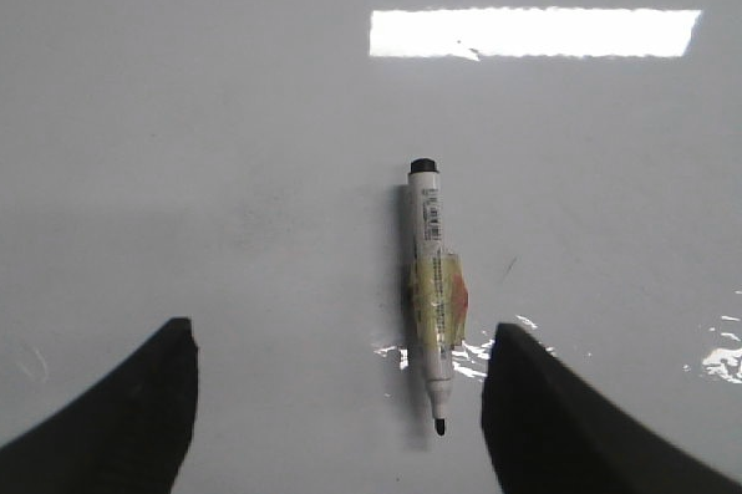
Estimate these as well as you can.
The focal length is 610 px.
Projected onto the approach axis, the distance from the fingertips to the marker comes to 6.3 in.
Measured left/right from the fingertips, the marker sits 1.9 in to the right.
